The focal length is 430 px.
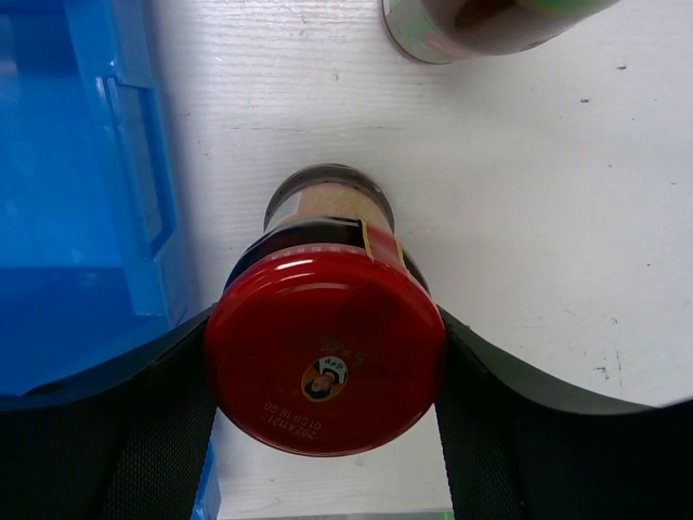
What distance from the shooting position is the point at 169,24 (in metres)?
0.194

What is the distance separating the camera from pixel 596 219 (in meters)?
0.239

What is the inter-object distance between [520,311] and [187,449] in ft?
0.701

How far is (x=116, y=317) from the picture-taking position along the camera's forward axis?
19.3cm

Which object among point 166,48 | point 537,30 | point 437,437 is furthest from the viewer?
point 437,437

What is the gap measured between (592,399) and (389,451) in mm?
258

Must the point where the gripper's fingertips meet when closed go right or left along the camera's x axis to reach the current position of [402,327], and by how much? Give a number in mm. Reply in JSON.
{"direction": "right", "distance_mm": 20}

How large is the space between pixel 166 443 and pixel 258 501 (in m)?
0.262

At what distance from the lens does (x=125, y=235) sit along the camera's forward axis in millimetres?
177

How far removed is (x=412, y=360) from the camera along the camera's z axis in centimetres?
11.2

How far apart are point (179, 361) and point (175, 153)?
0.483 feet

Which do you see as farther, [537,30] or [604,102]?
[604,102]

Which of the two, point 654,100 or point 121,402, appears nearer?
point 121,402

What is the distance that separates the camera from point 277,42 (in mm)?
199

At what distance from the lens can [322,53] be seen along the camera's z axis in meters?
0.202

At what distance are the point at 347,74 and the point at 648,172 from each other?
0.565ft

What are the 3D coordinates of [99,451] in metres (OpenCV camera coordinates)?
(-0.042, 0.031, 0.071)

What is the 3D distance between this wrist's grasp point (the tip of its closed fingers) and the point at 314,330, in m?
0.042

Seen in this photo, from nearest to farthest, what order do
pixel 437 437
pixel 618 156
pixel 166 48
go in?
pixel 166 48 < pixel 618 156 < pixel 437 437

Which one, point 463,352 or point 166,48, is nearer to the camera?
point 463,352

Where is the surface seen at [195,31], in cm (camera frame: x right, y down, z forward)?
(-7.1, -10.9, 19.6)

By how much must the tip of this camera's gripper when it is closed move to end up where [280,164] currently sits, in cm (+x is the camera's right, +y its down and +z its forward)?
(-2.8, -7.0, 7.2)

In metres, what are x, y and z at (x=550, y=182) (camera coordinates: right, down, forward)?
(0.111, -0.046, 0.230)

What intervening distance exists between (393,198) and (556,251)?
102 millimetres

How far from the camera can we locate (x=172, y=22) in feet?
0.637

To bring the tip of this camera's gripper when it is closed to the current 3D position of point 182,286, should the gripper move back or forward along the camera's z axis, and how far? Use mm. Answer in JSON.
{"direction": "forward", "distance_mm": 66}

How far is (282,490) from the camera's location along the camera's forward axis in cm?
31.5
